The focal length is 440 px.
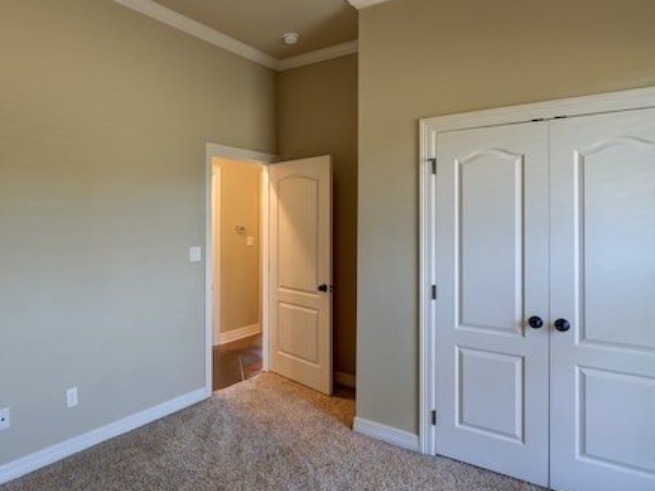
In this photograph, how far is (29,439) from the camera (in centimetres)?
244

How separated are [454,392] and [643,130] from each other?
1.73 m

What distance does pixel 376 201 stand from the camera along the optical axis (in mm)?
3044

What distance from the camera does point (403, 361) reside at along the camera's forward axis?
3033 millimetres

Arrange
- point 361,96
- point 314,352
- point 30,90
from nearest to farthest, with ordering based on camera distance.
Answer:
point 30,90 → point 361,96 → point 314,352

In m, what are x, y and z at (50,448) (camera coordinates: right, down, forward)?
(-1.68, 1.23, 2.55)

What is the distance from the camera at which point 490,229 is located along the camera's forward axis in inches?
107

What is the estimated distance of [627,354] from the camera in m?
2.48

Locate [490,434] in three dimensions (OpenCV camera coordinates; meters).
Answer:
(0.93, 1.10, 2.81)

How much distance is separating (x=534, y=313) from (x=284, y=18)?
266 centimetres

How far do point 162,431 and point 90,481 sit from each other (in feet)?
2.11

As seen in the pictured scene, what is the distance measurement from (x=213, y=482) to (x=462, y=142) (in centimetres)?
244

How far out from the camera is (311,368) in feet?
13.0

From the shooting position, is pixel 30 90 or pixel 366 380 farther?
pixel 366 380

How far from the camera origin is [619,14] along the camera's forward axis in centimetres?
240

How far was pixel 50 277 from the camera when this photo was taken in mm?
2472

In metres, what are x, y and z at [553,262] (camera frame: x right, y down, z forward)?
(1.20, 0.08, 2.59)

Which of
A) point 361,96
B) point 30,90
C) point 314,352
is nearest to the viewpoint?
point 30,90

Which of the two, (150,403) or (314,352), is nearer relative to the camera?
(150,403)

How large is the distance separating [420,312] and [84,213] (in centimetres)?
223

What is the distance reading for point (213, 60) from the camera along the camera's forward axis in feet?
11.6

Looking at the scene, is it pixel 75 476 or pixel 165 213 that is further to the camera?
pixel 165 213

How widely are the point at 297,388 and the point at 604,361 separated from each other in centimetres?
232
